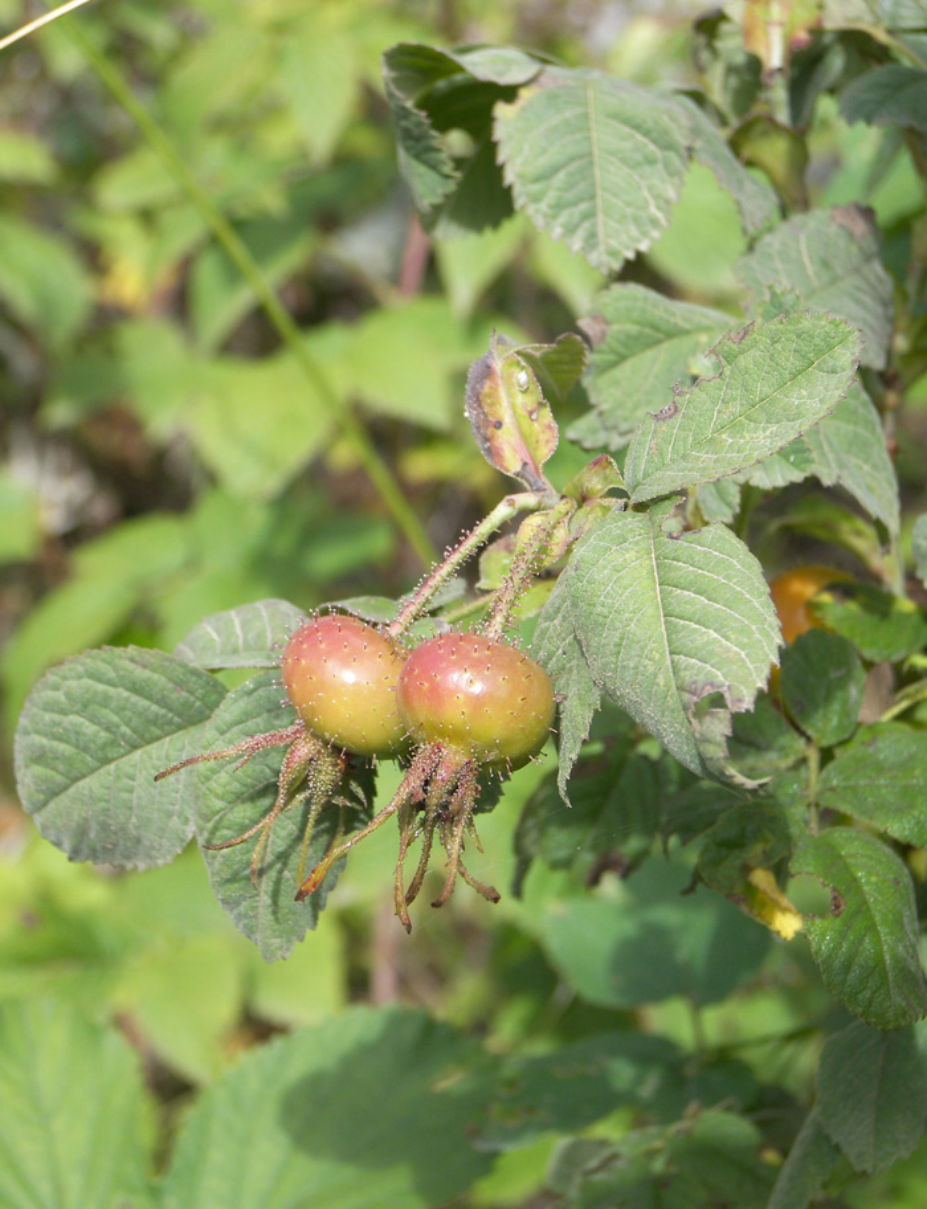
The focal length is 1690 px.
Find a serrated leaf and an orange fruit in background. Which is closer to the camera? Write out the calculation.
Serrated leaf: pixel (248, 807), depth ≈ 20.0 cm
Orange fruit in background: pixel (800, 596), depth ≈ 24.1 cm
Compare the depths: 20.0 < 24.1
Answer: serrated leaf
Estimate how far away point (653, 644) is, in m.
0.176
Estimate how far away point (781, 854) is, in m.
0.201
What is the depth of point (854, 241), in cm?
23.2
